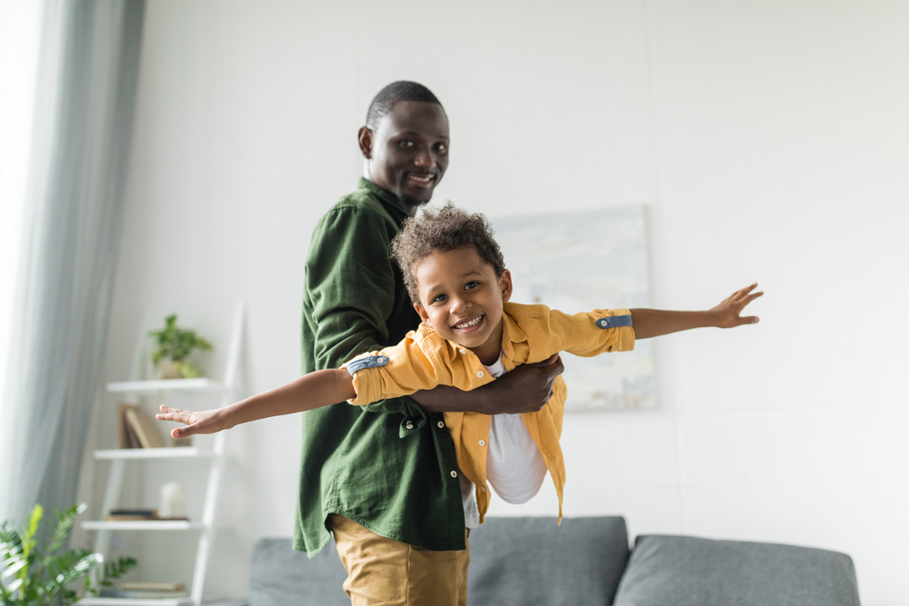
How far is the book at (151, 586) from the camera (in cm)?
274.6
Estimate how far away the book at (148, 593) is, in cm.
271.3
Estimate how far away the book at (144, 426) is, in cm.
294.5
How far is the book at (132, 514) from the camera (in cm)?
280.5
